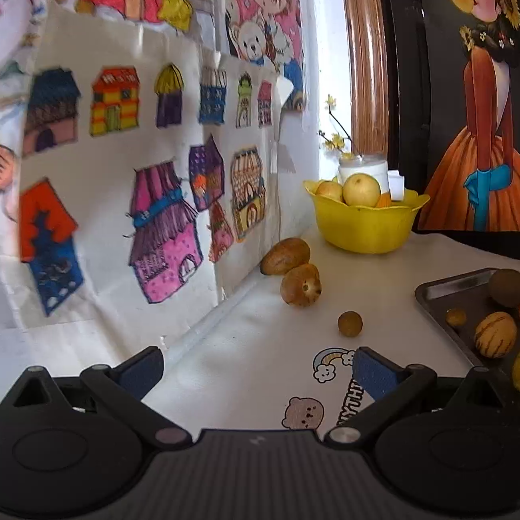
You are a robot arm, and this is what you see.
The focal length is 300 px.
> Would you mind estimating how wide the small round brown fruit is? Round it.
Maybe 3 cm.
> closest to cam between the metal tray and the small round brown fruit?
The small round brown fruit is nearer the lens.
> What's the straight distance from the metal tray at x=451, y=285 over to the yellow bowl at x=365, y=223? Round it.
approx 16 cm
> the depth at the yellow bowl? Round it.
Around 41 cm.
